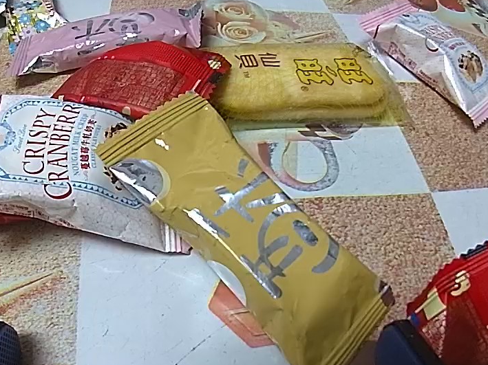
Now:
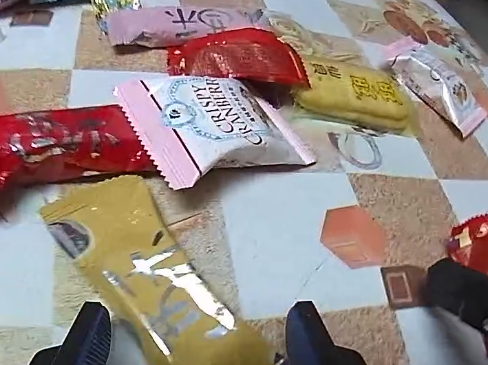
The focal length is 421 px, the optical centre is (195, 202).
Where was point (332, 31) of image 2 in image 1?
[302, 8]
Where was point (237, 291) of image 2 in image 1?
out of view
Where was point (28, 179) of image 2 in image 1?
out of view
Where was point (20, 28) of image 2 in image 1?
out of view
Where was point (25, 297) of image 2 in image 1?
out of view
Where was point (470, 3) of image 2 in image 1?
out of view
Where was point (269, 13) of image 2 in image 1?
out of view
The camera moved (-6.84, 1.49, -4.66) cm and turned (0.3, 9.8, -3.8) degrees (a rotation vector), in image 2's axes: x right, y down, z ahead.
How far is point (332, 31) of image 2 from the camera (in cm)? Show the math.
In image 1: (302, 8)
Lens distortion: too large to triangulate
Depth ~ 27.5 cm
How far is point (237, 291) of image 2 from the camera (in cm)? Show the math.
In image 1: out of view, so can't triangulate
Depth ~ 14.4 cm
